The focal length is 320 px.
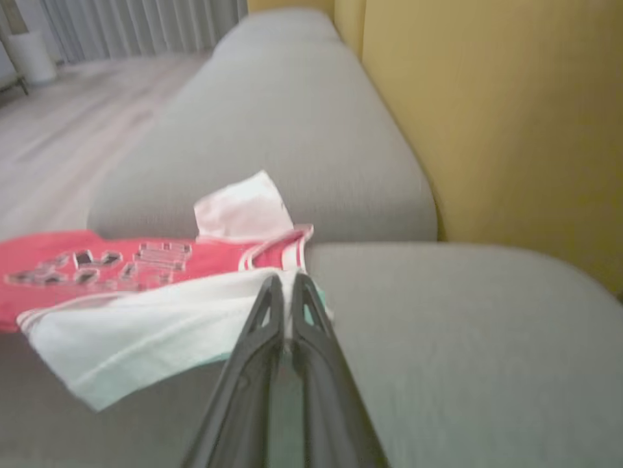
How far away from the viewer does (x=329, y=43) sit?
49.67 inches

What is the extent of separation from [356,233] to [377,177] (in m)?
0.10

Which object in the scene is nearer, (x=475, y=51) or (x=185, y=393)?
(x=185, y=393)

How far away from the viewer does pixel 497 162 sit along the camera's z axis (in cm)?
42.0

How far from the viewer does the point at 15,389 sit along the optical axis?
202 mm

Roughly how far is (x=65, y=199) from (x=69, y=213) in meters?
0.11

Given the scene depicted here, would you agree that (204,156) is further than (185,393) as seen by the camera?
Yes

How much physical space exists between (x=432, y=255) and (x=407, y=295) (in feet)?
0.26

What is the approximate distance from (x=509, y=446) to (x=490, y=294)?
0.14m

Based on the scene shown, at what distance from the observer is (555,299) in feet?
1.00

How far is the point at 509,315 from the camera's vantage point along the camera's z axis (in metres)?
0.28

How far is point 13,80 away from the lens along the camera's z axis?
2189 millimetres

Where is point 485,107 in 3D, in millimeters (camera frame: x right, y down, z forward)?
(215, -157, 427)

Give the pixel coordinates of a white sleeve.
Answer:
(141, 338)

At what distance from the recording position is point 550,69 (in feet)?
1.13

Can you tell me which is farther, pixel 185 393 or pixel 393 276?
pixel 393 276

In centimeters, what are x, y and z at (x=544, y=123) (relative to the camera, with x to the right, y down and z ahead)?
(25.0, -11.9, 36.8)

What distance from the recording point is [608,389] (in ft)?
0.75
